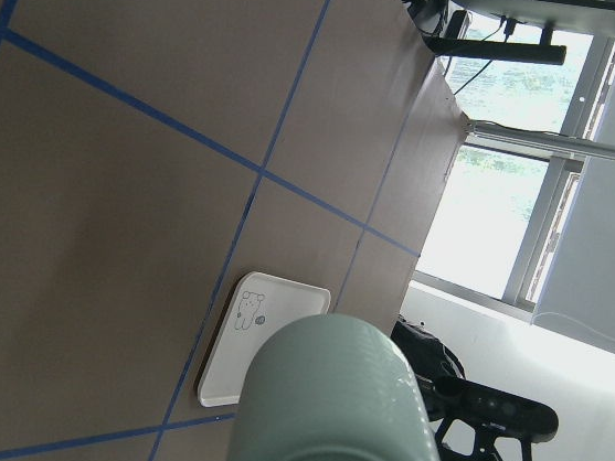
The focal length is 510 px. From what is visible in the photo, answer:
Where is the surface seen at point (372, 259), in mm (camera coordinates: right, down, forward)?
(149, 67, 1177)

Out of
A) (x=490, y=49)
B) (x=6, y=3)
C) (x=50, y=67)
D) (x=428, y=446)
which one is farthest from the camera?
(x=490, y=49)

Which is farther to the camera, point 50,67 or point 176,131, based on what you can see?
point 176,131

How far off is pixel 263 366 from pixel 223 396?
0.69 meters

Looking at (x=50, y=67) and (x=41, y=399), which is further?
(x=41, y=399)

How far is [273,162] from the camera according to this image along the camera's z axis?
764 mm

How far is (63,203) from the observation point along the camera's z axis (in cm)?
50.6

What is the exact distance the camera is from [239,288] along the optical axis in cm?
78.3

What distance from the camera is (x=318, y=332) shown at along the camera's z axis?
0.21 metres

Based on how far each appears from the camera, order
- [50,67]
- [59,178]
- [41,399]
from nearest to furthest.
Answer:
1. [50,67]
2. [59,178]
3. [41,399]

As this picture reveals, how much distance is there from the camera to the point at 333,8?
0.77m

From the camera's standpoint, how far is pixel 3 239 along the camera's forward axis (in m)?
0.47

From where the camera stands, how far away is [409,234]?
1.32 m

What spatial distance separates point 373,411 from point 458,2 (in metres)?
1.08

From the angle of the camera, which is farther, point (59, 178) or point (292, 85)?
point (292, 85)

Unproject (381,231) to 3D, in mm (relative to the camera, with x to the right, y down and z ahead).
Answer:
(167, 1, 1167)

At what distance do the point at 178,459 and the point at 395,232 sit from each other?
0.70m

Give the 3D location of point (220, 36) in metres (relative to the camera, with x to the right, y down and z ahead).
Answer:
(-0.104, -0.232, 0.607)

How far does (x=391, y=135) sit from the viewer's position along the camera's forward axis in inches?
41.79

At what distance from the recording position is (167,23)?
1.775ft

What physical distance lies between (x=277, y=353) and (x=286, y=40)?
1.933ft

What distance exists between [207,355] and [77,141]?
400 mm

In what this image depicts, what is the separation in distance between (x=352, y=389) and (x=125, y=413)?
58.0 cm
